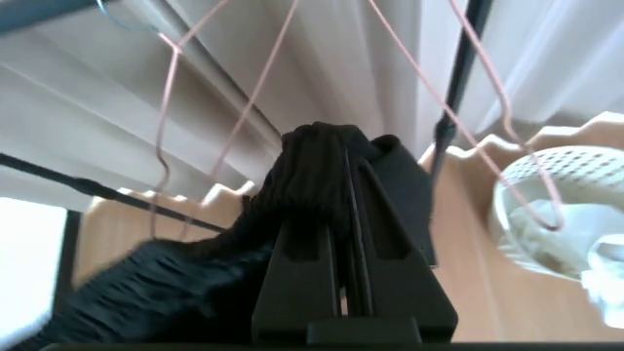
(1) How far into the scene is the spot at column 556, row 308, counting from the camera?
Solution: That's 105.6 centimeters.
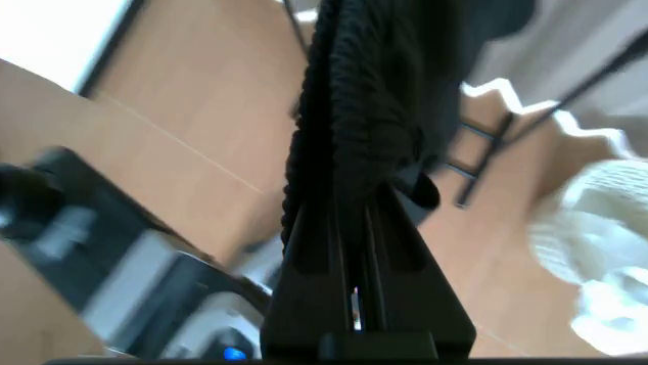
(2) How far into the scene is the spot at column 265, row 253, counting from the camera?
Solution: That's 109.6 centimeters.
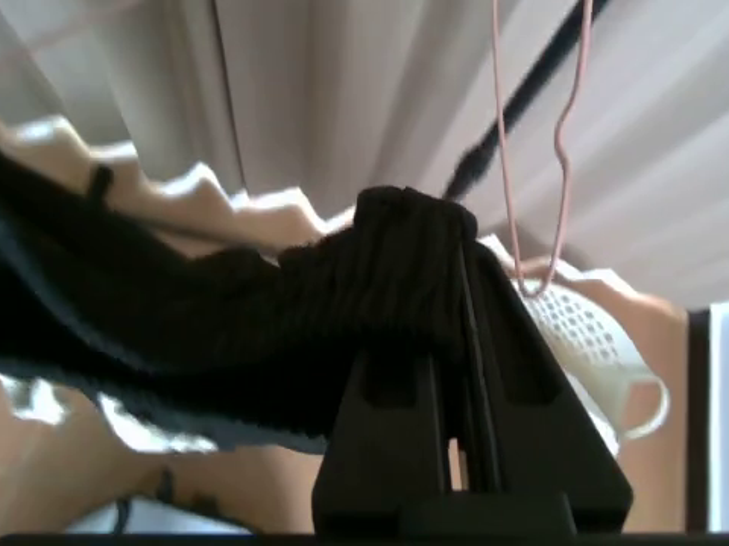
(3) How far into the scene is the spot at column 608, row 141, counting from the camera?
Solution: That's 84.2 centimeters.
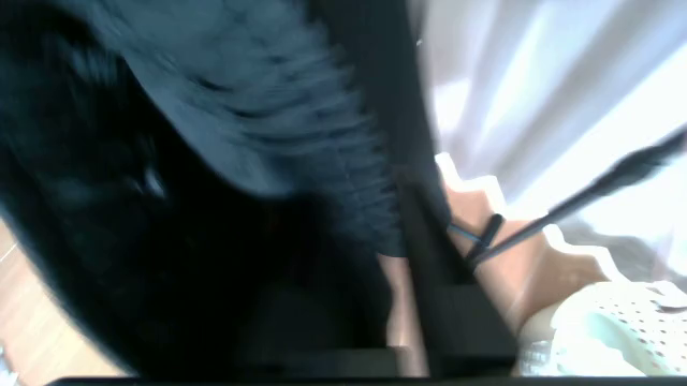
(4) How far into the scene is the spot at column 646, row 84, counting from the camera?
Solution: That's 55.0 centimeters.
